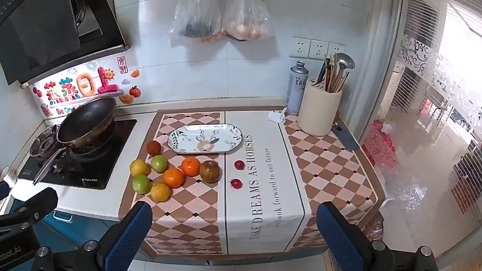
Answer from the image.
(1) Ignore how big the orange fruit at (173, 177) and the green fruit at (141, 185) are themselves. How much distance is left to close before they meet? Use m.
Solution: 0.045
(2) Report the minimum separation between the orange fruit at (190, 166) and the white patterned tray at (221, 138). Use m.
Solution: 0.078
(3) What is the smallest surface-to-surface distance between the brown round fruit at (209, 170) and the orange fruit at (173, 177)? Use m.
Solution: 0.056
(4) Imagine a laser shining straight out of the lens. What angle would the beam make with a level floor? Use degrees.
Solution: 40
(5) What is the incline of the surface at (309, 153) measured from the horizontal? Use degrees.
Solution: 0
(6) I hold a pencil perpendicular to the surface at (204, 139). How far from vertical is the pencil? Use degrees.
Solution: 0
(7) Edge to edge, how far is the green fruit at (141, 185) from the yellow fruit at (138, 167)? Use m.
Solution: 0.024
